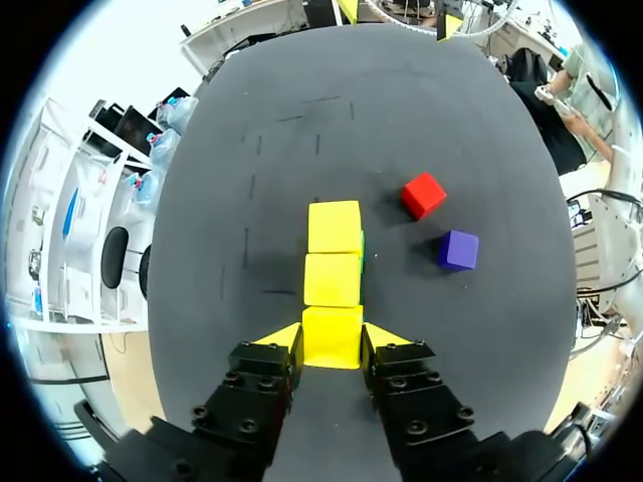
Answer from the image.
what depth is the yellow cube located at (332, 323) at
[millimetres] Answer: 101
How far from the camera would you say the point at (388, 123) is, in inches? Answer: 9.2
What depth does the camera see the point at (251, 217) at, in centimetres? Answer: 23.9
